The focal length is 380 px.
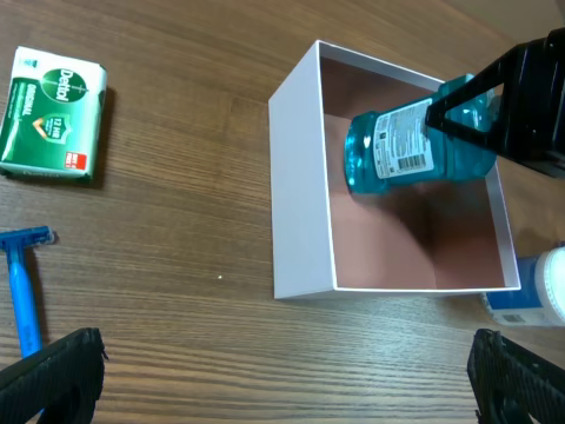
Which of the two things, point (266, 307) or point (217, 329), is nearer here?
point (217, 329)

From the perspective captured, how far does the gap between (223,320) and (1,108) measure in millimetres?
220

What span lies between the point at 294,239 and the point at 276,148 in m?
0.093

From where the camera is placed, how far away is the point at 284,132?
329 millimetres

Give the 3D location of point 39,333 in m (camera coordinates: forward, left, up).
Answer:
(0.235, 0.150, -0.075)

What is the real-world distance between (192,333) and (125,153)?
0.147 meters

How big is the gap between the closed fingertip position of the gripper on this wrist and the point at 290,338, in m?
0.231

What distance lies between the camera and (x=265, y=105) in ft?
1.208

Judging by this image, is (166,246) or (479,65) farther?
(479,65)

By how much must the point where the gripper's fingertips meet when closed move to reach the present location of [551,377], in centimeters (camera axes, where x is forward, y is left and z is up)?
(-2.8, -4.8, 0.4)

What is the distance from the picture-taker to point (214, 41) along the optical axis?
363 mm

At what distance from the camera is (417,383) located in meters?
0.358

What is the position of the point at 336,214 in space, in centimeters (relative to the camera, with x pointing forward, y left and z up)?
(36.8, -5.2, -0.3)

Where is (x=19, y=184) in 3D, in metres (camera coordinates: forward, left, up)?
(0.262, 0.180, 0.019)

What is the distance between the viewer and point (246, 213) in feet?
1.079

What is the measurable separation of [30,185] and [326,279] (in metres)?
0.213

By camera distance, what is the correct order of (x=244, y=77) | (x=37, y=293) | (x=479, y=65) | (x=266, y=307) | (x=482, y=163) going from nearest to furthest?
1. (x=37, y=293)
2. (x=482, y=163)
3. (x=266, y=307)
4. (x=244, y=77)
5. (x=479, y=65)

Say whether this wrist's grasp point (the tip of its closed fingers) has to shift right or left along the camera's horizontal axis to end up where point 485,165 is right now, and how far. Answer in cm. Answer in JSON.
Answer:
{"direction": "right", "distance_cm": 14.6}

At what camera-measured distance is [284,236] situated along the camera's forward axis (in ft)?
1.017

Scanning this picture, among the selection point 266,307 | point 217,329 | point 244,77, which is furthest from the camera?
point 244,77

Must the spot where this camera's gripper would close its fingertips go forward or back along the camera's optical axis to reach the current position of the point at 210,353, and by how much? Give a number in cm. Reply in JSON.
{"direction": "forward", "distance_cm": 19.0}

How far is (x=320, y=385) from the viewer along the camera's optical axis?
0.316 meters

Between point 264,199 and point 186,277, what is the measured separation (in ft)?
0.314

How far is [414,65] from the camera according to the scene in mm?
487

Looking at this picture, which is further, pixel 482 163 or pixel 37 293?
pixel 482 163

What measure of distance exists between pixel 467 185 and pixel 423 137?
4.36 inches

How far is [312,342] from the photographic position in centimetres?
32.3
